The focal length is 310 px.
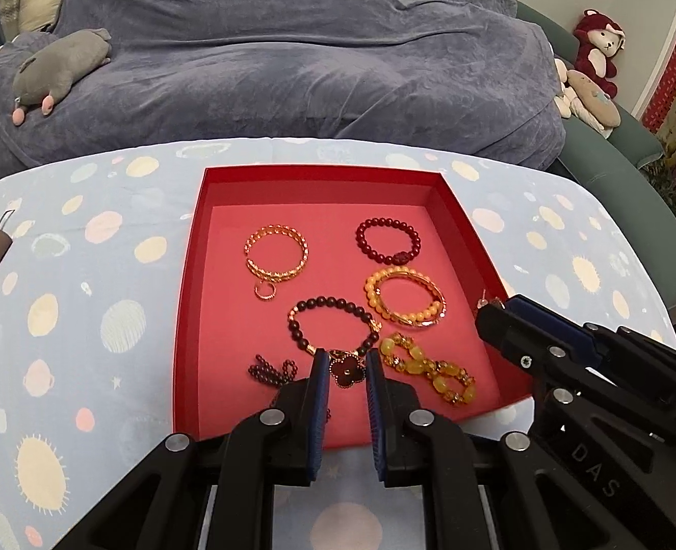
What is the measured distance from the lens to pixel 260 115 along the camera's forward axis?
71.0cm

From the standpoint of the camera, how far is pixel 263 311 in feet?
0.79

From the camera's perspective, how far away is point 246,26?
2.668 feet

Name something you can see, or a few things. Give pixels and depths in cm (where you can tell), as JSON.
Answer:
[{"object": "dark beaded bow", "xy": [272, 370], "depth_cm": 20.2}, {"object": "dark red bead bracelet", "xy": [388, 241]}, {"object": "dark red clover charm", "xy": [344, 368], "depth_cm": 22.3}, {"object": "gold chain bracelet", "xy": [276, 253]}, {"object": "red tray", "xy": [191, 271], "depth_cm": 21.2}]

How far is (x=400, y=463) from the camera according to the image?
66mm

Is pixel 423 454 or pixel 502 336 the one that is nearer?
pixel 423 454

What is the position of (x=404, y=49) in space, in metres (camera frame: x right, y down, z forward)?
(0.241, -0.845, 0.935)

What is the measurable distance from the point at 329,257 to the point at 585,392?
23.5cm

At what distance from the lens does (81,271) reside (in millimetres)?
230

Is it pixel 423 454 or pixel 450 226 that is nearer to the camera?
pixel 423 454

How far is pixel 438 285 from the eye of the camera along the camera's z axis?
0.929 ft

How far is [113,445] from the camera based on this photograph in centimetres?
15.7

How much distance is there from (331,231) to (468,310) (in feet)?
0.49

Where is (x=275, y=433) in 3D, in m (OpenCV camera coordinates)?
(-0.016, 0.040, 0.071)

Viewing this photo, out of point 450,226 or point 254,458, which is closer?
point 254,458

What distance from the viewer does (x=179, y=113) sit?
64.7 cm

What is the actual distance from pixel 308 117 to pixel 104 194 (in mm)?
584

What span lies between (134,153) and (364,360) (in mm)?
398
